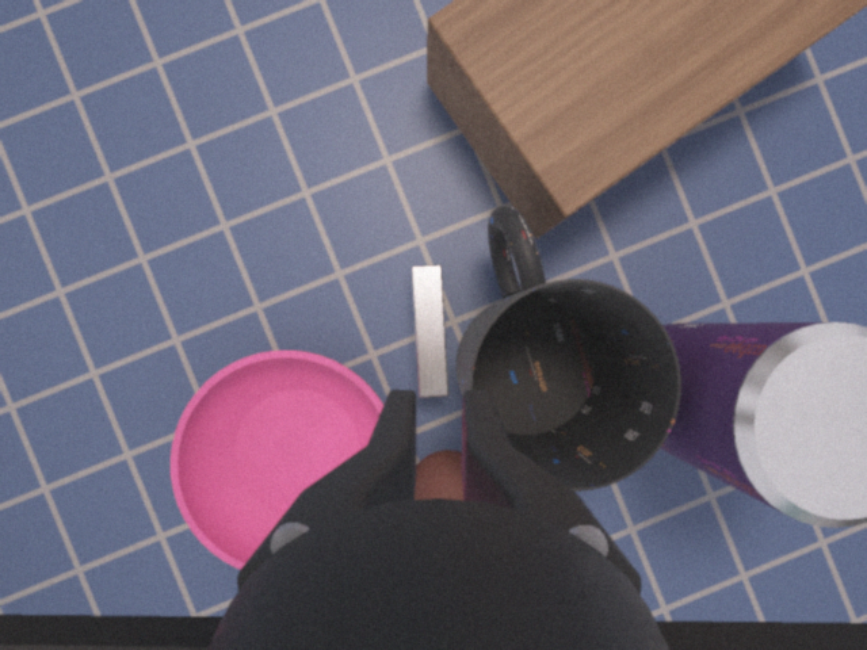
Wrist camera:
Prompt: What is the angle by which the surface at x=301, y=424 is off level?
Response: 0 deg

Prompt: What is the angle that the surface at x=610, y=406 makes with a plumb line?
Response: 1 deg

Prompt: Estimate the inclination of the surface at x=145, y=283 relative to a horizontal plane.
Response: 0 deg

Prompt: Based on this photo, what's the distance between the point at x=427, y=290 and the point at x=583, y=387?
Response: 3.9 inches

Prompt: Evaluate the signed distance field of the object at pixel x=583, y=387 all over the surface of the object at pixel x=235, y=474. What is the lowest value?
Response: 1.4 inches

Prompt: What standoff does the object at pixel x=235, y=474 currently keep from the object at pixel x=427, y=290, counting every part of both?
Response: 0.7 inches

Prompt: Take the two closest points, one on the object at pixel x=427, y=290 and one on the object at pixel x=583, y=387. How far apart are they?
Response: 0.2 inches

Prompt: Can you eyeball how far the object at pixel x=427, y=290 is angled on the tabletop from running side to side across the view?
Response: 87 deg

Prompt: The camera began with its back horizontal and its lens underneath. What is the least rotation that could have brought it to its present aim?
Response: 1 deg

